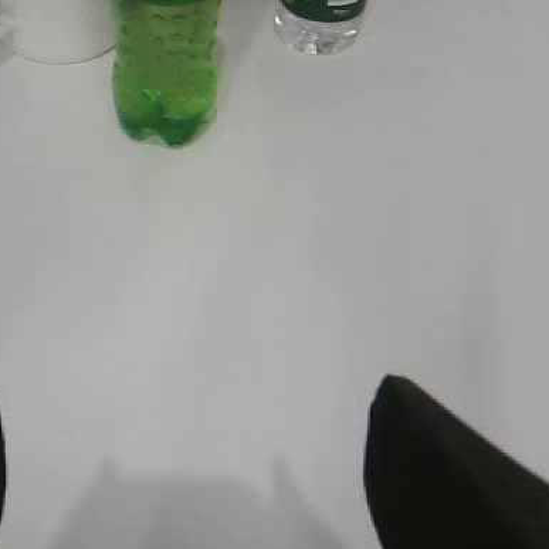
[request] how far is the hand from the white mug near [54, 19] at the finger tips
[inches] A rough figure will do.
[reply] Close to 13 in.
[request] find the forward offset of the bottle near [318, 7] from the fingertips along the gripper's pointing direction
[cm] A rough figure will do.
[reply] The bottle near [318, 7]: 34 cm.
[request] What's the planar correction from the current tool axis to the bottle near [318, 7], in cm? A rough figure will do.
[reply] To line the gripper up with the bottle near [318, 7] in its own frame, it should move 8 cm to the right and 5 cm up.
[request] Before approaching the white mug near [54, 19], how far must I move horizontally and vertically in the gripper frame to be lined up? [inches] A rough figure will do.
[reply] Move the gripper 3 in to the left and 2 in up.
